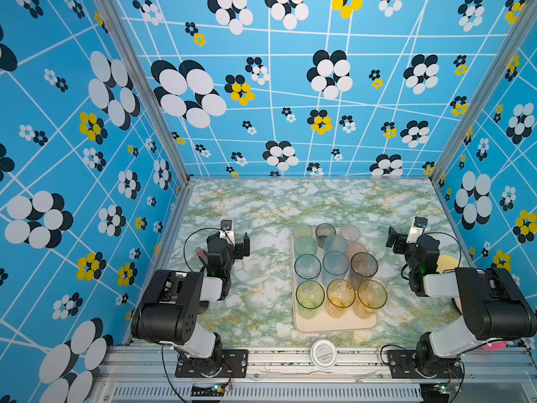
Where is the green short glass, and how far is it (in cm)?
(309, 299), 85.7 cm
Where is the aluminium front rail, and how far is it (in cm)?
(287, 370), 74.5 cm
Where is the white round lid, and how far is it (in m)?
(323, 355), 0.714 m
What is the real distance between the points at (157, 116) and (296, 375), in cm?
100.0
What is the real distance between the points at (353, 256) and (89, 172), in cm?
78.7
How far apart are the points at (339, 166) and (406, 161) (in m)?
0.308
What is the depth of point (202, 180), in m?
1.228
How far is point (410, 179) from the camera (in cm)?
123.9
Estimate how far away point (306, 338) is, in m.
0.800
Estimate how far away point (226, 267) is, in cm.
77.1
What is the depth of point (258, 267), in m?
0.950
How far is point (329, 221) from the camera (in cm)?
107.5
